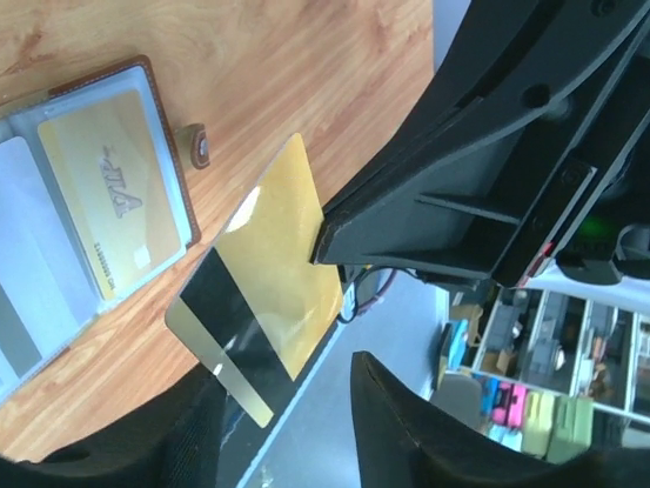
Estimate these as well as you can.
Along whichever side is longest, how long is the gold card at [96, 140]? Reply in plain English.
The actual length of the gold card at [96, 140] is close to 3.2 in.
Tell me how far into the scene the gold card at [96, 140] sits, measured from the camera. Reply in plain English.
The gold card at [96, 140] sits 8.6 in from the camera.
